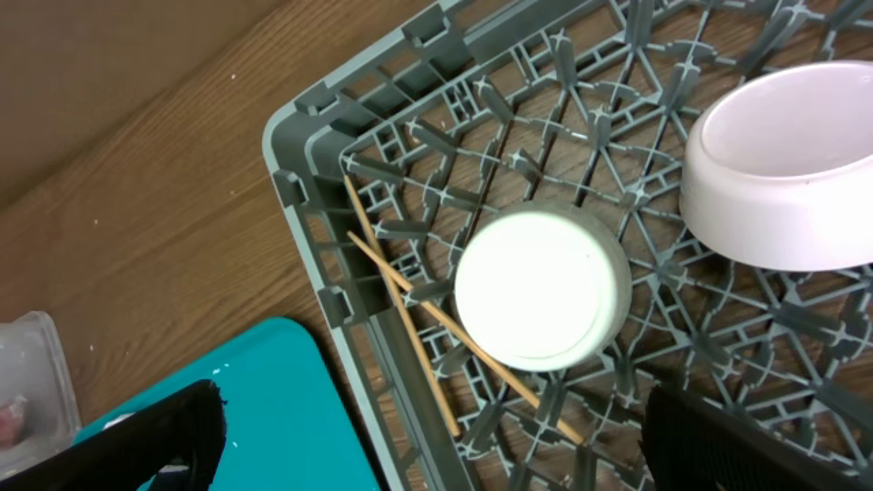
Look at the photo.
In the wrist camera image, what side-to-side and up-down translation aligns the tool tip with the white bowl at <778, 172>?
1: 16.2cm right / 1.6cm up 2: 16.2cm left / 1.6cm up
-> 1: 16.2cm right / 1.6cm up
gap between jaw tips and the grey dish rack at <523, 100>?
1: 31.3cm 2: 59.6cm 3: 113.6cm 4: 216.4cm
-> 1: 31.3cm
How far forward along the tool axis does the white bowl at <778, 172> sit relative to the gripper's fingertips?
1: 13.1cm 2: 22.1cm
-> 1: 13.1cm
